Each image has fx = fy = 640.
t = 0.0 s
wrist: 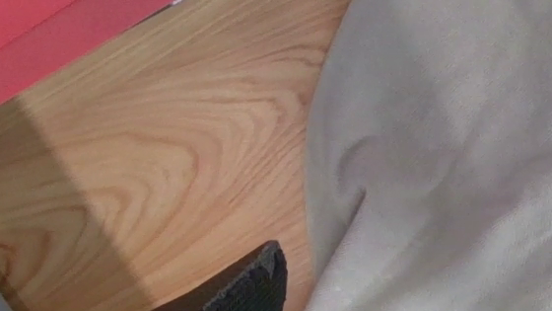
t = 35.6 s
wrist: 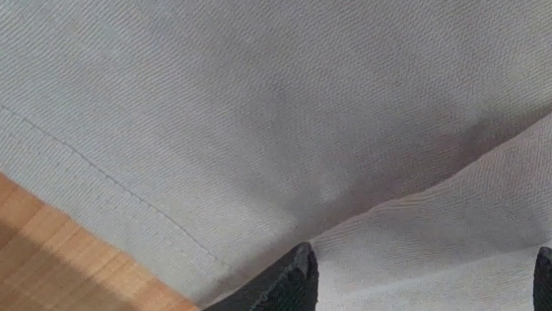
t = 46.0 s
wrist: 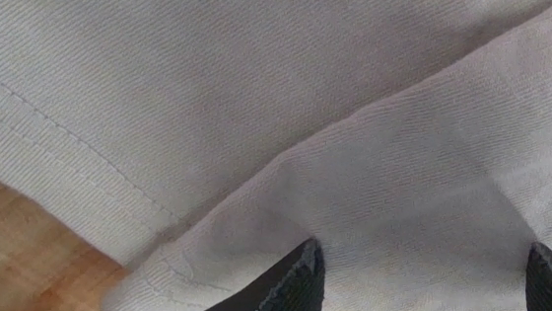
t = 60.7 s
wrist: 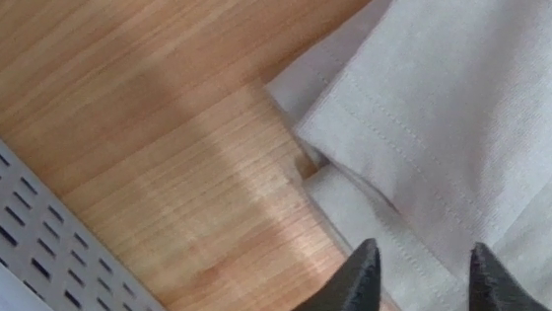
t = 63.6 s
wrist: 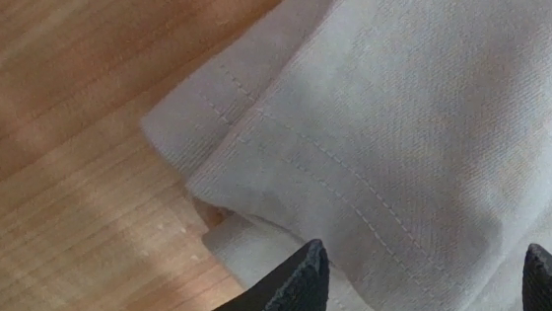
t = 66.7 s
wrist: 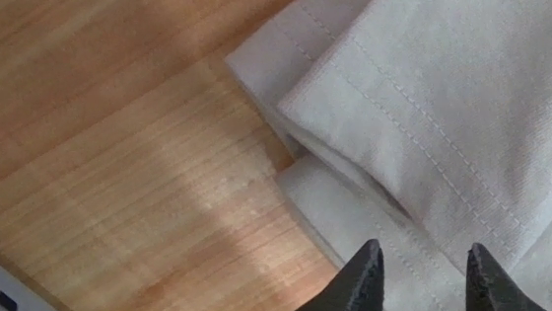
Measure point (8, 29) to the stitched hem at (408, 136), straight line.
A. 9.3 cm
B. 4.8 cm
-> A. 9.3 cm
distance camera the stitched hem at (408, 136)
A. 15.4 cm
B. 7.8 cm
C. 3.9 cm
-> A. 15.4 cm
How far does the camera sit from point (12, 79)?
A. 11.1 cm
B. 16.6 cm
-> B. 16.6 cm
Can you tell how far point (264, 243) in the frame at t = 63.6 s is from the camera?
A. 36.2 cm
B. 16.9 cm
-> B. 16.9 cm
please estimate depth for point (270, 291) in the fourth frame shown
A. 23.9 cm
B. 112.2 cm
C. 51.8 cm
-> A. 23.9 cm
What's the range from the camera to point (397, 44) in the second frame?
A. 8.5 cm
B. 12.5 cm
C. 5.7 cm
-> B. 12.5 cm
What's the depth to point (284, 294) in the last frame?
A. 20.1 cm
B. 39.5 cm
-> A. 20.1 cm
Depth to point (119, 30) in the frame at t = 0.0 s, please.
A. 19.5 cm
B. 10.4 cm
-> A. 19.5 cm
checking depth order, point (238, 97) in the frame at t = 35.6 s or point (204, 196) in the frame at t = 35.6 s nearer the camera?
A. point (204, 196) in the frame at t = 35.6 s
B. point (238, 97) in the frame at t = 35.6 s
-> B. point (238, 97) in the frame at t = 35.6 s
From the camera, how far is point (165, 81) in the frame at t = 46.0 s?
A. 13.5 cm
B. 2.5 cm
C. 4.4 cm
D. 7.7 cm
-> A. 13.5 cm
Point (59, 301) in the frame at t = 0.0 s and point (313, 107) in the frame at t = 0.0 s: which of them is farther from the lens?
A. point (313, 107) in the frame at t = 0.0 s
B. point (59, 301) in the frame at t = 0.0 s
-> B. point (59, 301) in the frame at t = 0.0 s
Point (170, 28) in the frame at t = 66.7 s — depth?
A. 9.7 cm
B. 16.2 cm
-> B. 16.2 cm
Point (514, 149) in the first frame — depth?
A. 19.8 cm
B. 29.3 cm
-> A. 19.8 cm
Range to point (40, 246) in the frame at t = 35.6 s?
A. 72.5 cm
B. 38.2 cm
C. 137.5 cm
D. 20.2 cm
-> D. 20.2 cm
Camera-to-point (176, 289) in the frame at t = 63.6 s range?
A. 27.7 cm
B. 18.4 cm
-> B. 18.4 cm
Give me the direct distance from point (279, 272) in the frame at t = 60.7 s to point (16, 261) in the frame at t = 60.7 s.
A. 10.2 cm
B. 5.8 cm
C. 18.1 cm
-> A. 10.2 cm
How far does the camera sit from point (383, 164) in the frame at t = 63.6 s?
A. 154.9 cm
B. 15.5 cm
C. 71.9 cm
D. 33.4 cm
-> B. 15.5 cm
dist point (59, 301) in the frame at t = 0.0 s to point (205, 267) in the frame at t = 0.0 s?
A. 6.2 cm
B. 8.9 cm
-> A. 6.2 cm
